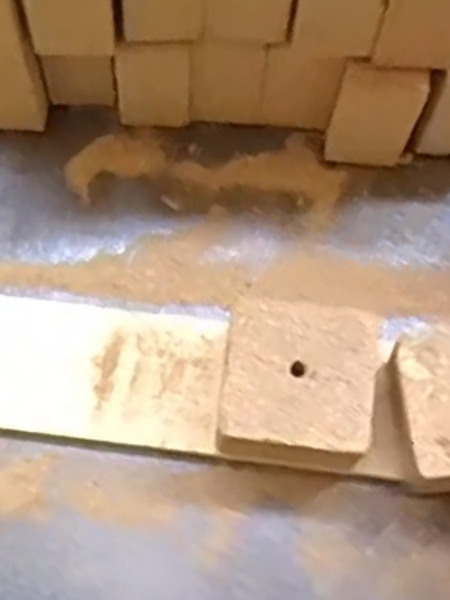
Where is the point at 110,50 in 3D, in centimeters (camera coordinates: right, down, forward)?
(-7.4, -16.1, 57.7)

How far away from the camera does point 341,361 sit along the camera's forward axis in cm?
53.9

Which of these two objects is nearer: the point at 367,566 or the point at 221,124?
the point at 367,566

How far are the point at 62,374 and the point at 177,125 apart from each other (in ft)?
0.67

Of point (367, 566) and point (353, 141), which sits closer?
point (367, 566)

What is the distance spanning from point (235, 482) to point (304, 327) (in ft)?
0.35

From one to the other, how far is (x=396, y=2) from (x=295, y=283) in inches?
7.45

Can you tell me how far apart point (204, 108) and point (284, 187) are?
8.0 centimetres

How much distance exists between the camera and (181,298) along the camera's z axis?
2.011 ft

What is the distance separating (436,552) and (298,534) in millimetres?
86

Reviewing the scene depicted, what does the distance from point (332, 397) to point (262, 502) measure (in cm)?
8.5

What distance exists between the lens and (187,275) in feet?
2.04

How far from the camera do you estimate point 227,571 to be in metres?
0.54

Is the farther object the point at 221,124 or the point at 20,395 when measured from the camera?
the point at 221,124

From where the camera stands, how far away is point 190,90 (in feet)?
2.05

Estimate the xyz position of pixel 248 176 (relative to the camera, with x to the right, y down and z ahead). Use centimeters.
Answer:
(1.7, -8.8, 64.5)

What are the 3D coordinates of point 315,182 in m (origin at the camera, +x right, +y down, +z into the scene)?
(0.064, -0.083, 0.644)

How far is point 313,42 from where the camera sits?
22.40 inches

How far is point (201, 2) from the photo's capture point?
54.4 cm

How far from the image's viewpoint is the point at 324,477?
0.57 m

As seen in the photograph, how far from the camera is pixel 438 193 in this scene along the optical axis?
2.126 ft
